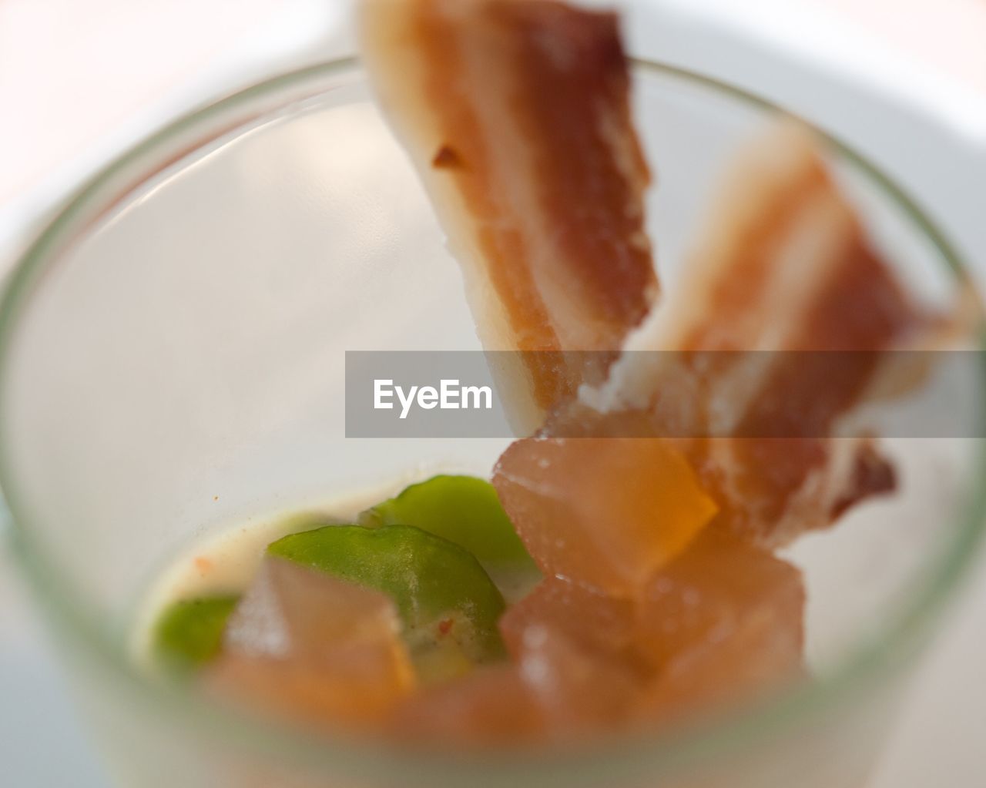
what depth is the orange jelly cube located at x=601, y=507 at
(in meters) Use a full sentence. From the viewpoint of this photo, the orange jelly cube located at x=601, y=507 is 0.113 meters away.
